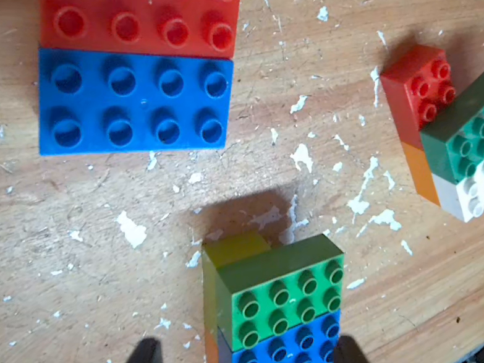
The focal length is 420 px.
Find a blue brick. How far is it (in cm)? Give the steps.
Location: (114, 100)
Opposite edges: (40, 101), (229, 105)
Size in the image = sqrt((229 - 40)^2 + (105 - 101)^2) = 189 px
Real size: about 6.3 cm
Distance from the camera = focal length * real size / size in the image = 420 * 6.3 / 189 = 14.0 cm
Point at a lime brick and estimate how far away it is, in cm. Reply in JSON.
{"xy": [274, 291], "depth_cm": 19.3}
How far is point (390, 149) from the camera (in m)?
0.263
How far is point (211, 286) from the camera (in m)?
0.211
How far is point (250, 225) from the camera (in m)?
0.229
